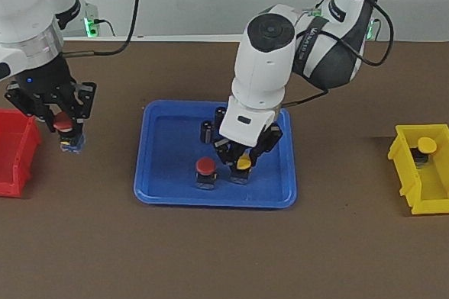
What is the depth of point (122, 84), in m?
1.15
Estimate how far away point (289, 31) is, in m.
0.67
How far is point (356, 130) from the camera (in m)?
1.08
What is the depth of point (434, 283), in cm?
87.7
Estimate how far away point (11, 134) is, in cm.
105.0
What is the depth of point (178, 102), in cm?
108.7
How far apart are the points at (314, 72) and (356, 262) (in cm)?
39.8
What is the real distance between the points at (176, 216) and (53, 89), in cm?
40.5
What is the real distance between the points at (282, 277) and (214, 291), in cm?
13.1
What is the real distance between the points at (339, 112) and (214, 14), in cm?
100.9
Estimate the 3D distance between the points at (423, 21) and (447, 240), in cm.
140.6
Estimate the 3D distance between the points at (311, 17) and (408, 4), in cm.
144.0
